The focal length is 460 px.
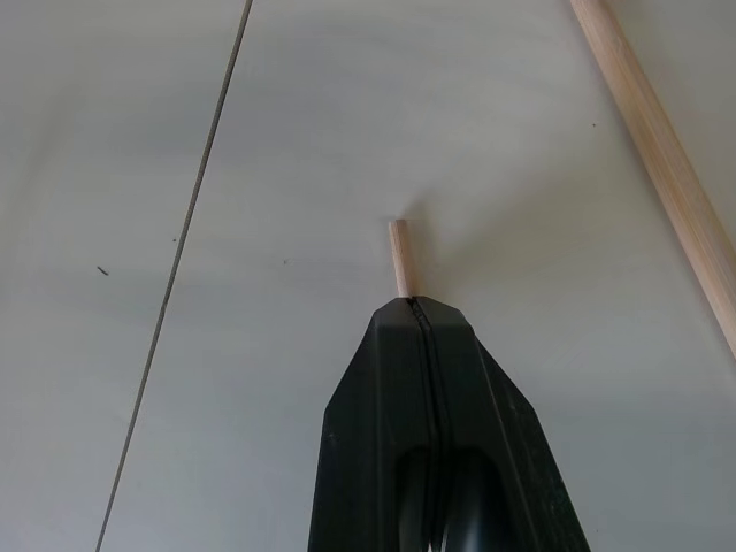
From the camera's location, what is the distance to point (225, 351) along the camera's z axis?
0.133m

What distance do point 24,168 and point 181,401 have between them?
0.336 feet

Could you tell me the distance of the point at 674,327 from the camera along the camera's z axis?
10.2 cm

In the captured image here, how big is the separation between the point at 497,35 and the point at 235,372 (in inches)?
4.53

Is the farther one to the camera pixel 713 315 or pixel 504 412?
pixel 713 315

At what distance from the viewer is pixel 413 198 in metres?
0.118

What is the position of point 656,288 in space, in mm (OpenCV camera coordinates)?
(66, 2, 103)

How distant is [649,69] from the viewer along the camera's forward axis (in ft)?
0.347

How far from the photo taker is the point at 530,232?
0.361 ft

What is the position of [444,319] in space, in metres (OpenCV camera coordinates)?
(0.013, 0.007, 0.080)

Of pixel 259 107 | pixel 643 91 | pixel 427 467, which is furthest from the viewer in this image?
pixel 259 107

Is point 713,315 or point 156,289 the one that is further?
point 156,289

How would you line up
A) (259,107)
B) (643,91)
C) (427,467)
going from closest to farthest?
(427,467), (643,91), (259,107)

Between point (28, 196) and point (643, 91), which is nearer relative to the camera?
point (643, 91)

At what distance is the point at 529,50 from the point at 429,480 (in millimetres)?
103

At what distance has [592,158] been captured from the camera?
0.353 ft

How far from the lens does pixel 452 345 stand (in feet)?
0.237

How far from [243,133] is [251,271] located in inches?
1.63

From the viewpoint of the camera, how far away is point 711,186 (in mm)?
102

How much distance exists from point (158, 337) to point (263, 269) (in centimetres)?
4.2

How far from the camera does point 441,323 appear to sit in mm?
77

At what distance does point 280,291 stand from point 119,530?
0.091 m

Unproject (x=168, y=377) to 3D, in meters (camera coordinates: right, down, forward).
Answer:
(-0.060, 0.030, 0.138)
